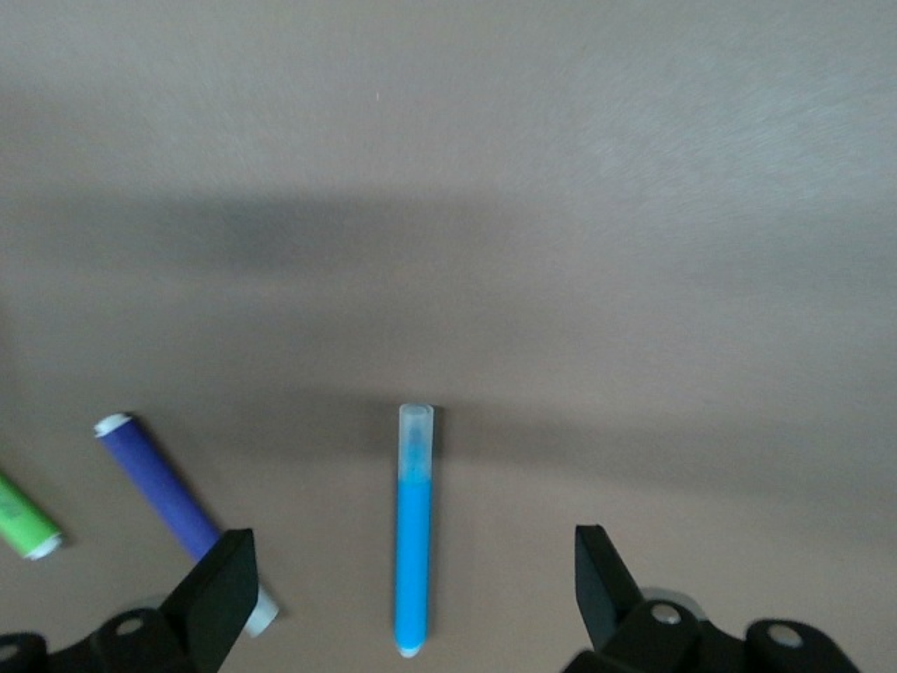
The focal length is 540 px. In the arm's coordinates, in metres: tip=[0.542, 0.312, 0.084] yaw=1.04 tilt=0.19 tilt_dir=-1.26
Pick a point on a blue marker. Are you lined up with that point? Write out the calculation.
Blue marker: at (412, 526)
Spot straight below the gripper: (450, 421)
Gap right in the image ≈ -0.017 m
Gap up in the image ≈ -0.048 m
Image right, in the arm's axes = (cos(yaw), sin(yaw)) = (cos(1.04), sin(1.04)) = (0.506, 0.862)
Image up, in the arm's axes = (-sin(yaw), cos(yaw)) = (-0.862, 0.506)
Move = gap right × image right + gap up × image up = -0.017 × (0.506, 0.862) + (-0.048) × (-0.862, 0.506) = (0.033, -0.039) m
Goal = tip + move = (0.542, 0.312) + (0.033, -0.039) = (0.575, 0.273) m
Distance to move = √(0.033² + (-0.039)²) = 0.051 m
Lined up (within 0.02 m)? 0.051 ≥ 0.02, so no
